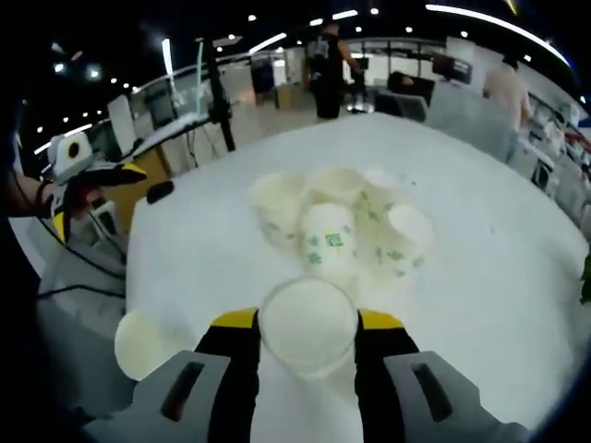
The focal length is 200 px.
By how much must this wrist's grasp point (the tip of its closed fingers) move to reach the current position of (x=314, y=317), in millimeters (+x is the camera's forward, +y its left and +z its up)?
(-33, 7, 7)

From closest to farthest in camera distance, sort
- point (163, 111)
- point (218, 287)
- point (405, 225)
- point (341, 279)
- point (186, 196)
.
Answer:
point (405, 225) → point (341, 279) → point (218, 287) → point (186, 196) → point (163, 111)

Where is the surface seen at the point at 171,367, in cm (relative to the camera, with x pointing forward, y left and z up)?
(4.5, 5.0, -5.4)

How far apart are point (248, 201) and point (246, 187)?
0.06 meters

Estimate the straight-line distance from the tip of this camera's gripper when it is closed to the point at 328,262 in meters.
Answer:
0.07

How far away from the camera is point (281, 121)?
3.79m

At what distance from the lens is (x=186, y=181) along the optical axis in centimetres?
48.7

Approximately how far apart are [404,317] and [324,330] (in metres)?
0.15

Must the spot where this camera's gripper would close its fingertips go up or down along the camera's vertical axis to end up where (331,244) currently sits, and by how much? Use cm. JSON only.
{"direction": "up", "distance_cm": 3.5}

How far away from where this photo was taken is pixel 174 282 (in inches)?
9.43

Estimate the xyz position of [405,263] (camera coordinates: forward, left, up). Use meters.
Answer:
(0.183, -0.104, -0.040)

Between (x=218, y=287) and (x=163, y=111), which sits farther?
(x=163, y=111)

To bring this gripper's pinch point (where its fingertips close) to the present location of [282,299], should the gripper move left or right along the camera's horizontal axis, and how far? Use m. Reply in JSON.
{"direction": "left", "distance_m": 0.024}

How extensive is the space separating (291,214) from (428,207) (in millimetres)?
260

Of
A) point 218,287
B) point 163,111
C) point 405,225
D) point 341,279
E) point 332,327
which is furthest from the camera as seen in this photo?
point 163,111

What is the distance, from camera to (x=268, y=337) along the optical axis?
85 mm

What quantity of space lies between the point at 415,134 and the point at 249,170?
2.114ft

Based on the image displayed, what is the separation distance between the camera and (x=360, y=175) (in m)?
0.24

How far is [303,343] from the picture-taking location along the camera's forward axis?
0.275ft

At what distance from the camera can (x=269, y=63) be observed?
12.441 feet

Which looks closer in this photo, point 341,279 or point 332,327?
point 332,327

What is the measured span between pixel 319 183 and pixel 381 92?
187.85 inches

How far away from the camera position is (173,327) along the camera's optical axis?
7.38 inches

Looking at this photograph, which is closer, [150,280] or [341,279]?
[341,279]

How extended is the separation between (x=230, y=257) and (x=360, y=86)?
5.05 meters

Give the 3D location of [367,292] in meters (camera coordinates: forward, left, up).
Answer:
(0.214, -0.073, -0.080)

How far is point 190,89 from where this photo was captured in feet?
11.94
